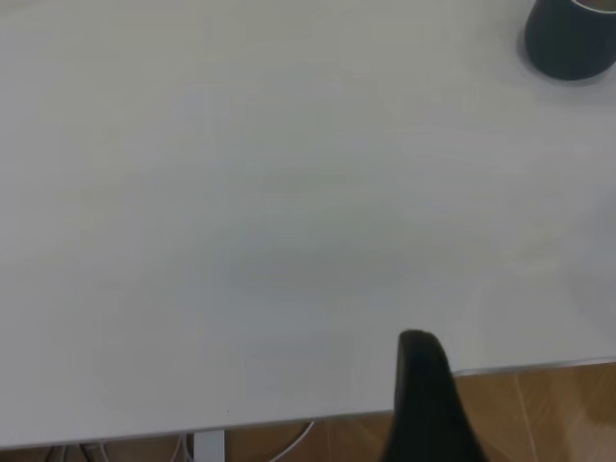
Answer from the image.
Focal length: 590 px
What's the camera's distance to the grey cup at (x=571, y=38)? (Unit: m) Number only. 0.524
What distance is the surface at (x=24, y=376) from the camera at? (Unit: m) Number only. 0.463
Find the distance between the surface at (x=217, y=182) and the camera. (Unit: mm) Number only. 536
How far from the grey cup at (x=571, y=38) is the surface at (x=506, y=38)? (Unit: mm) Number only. 91
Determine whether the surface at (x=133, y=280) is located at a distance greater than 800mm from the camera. No
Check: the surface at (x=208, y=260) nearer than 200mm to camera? No
